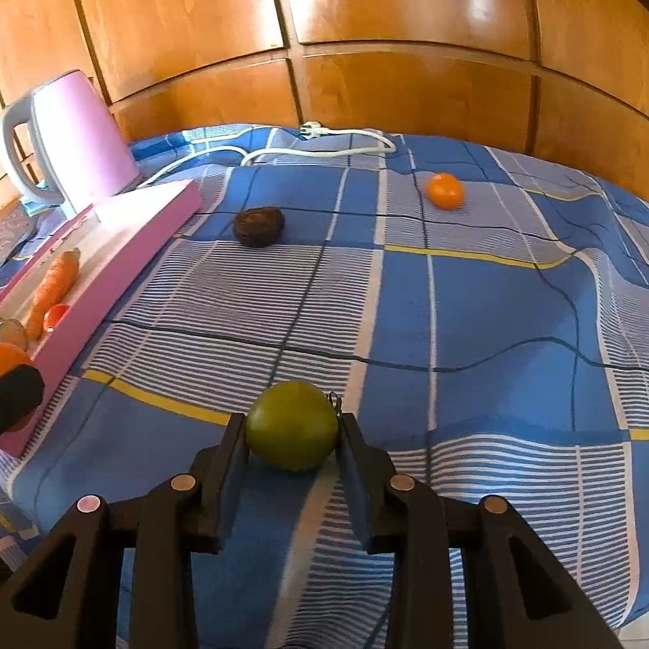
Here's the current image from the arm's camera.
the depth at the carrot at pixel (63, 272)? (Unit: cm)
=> 24.0
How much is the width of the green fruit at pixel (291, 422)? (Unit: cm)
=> 3.2
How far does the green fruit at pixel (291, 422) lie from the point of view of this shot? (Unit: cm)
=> 10.3
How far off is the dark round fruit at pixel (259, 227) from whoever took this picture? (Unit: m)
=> 0.234
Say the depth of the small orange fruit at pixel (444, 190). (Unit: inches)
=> 9.4
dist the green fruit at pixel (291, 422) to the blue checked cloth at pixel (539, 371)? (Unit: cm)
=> 11.6
